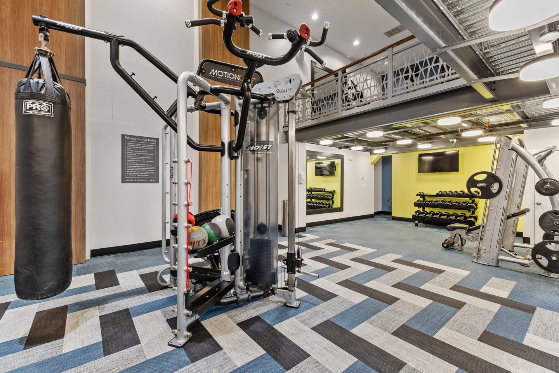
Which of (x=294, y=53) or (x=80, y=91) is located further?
(x=80, y=91)

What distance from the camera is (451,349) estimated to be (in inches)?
69.9

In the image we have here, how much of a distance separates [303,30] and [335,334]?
222 cm

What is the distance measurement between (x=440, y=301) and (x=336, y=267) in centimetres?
135

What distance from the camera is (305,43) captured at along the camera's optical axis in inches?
62.1

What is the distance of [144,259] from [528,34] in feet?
18.9

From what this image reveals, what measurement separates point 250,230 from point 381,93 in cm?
384

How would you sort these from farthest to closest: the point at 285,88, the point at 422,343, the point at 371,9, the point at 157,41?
1. the point at 371,9
2. the point at 157,41
3. the point at 285,88
4. the point at 422,343

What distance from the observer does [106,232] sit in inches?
162

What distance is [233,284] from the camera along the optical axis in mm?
2441

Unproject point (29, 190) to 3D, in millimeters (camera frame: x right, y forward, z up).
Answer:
(-1692, 1613, -25)

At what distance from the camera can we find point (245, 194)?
2555 mm

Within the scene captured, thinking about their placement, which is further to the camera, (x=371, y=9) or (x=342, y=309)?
(x=371, y=9)

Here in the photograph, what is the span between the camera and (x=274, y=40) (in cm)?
734

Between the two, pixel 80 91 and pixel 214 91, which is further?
pixel 80 91

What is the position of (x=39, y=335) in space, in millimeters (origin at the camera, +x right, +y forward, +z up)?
(-1939, 1923, -1199)

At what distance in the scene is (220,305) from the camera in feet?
7.41

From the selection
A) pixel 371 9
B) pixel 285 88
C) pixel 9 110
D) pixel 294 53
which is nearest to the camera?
pixel 294 53

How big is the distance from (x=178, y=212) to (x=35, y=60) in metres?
1.42

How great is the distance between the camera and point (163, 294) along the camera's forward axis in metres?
2.65

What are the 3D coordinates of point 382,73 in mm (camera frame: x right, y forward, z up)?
(4052, 9398, 4466)

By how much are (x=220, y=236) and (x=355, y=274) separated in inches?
81.6

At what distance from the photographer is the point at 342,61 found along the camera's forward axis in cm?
964
